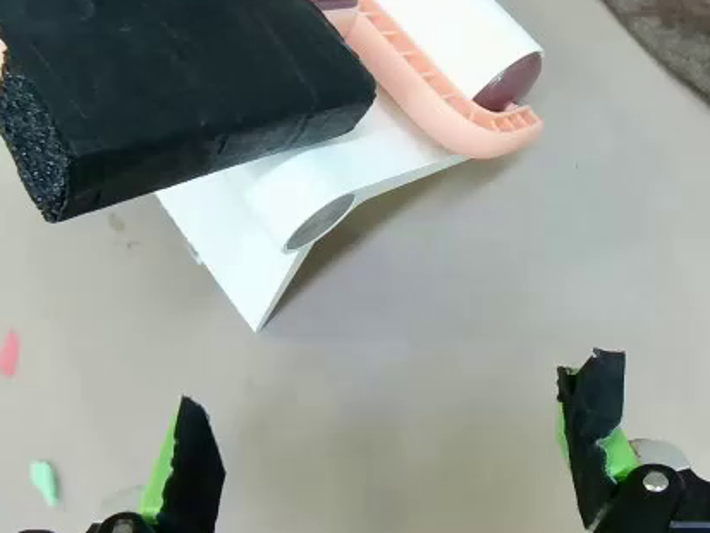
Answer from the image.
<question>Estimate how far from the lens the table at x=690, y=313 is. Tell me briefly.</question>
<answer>Somewhere near 223 millimetres.</answer>
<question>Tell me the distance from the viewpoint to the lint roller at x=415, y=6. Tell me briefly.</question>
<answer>Estimated at 181 millimetres.</answer>
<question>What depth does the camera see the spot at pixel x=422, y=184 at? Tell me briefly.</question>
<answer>Roughly 242 millimetres.</answer>
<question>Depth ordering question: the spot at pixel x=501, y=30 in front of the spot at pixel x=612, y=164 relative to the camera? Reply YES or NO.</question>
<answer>YES</answer>
